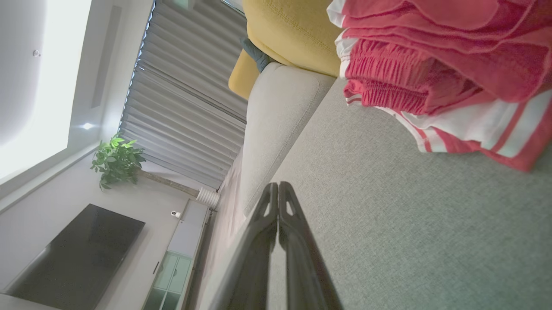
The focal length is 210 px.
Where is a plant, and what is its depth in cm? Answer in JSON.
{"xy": [116, 159], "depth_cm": 309.5}
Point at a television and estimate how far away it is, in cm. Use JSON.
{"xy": [73, 249], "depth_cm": 214.3}
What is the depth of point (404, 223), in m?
0.16
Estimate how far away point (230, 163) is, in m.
4.25
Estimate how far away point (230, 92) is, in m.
3.64
